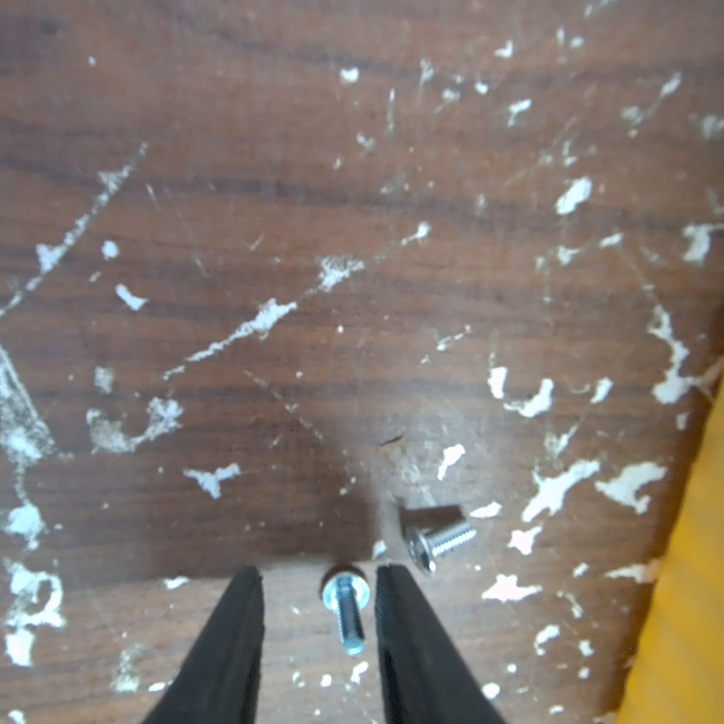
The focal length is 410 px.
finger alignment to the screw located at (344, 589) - 0.7cm to the right, 0.6cm down
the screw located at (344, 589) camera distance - 10.1cm
